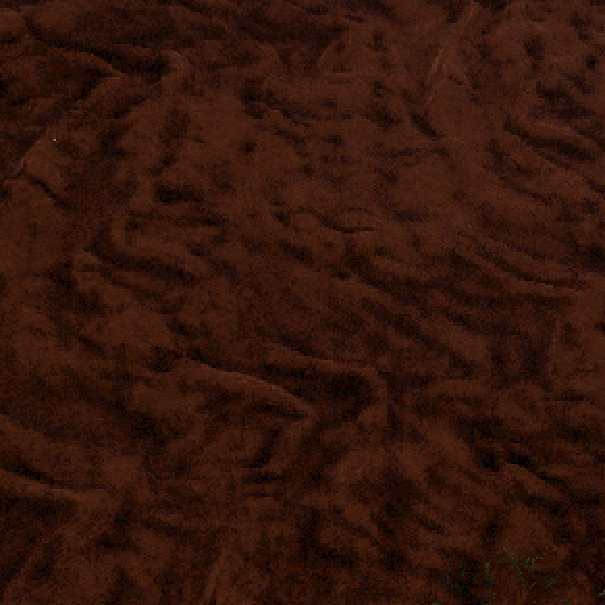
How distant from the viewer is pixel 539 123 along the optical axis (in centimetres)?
233

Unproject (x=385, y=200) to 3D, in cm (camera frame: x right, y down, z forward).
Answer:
(27, -30, 212)

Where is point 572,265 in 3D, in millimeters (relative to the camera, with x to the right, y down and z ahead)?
(822, -110, 1964)

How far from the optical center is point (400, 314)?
5.99 feet

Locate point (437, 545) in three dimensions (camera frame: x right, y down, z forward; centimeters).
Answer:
(30, 54, 138)

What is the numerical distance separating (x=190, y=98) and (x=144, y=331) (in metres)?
0.93

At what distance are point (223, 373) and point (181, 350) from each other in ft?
0.44

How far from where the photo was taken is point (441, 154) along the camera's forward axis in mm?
2255

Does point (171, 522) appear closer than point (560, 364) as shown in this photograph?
Yes

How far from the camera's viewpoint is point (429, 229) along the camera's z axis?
2.01 metres

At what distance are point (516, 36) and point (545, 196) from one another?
33.4 inches

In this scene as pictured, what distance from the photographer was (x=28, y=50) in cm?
248

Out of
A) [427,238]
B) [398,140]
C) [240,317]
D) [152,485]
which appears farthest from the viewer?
[398,140]

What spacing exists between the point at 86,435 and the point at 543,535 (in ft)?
3.56

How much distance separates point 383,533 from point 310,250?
0.87 meters

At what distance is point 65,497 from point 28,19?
1.81 metres

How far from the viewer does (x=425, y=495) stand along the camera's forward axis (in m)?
1.47

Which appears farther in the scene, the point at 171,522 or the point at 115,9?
the point at 115,9

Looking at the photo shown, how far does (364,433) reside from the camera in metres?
1.58

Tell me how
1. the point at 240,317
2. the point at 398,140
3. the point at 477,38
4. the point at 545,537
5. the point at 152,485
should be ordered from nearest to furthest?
1. the point at 545,537
2. the point at 152,485
3. the point at 240,317
4. the point at 398,140
5. the point at 477,38

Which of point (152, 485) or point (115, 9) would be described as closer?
point (152, 485)

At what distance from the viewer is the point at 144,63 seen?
8.19ft

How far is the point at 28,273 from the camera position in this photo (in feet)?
6.27
